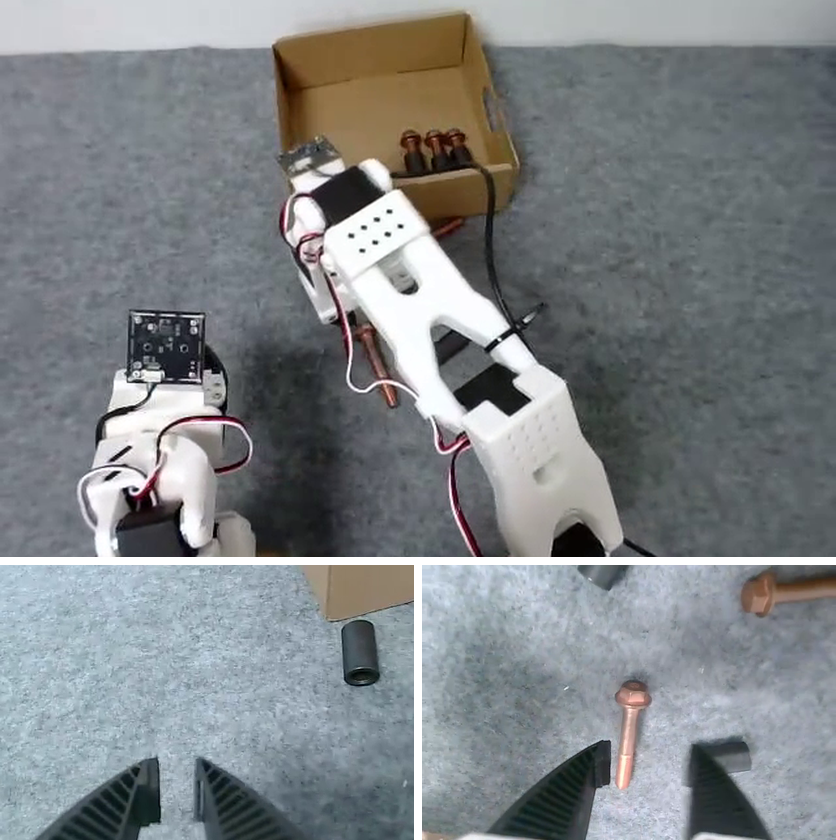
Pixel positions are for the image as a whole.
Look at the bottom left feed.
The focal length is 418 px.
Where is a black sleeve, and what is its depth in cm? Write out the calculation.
Pixel: (359, 652)
Endpoints: (358, 619), (362, 685)
Size in the image = √((362 − 358)² + (685 − 619)²) = 66 px
True size ≈ 3.8 cm
Depth = focal length × true size / size in the image = 418 × 3.8 / 66 = 24.1 cm
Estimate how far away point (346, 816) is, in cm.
20.1
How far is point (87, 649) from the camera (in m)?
0.304
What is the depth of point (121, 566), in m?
0.348
